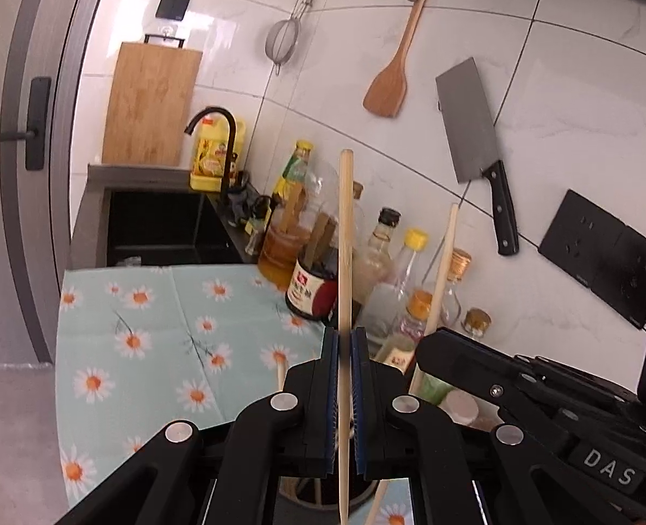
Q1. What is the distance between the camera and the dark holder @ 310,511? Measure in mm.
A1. Depth: 182 millimeters.

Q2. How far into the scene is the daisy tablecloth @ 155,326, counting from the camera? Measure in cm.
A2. Its depth is about 48.3 centimeters.

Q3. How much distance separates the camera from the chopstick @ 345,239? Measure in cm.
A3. The chopstick @ 345,239 sits about 13.8 centimeters away.

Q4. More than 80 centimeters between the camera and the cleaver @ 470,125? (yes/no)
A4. No

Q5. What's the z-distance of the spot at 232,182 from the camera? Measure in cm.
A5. That's 99.7 centimeters.

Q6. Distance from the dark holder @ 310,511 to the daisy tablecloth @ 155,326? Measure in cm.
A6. That's roughly 40.2 centimeters.

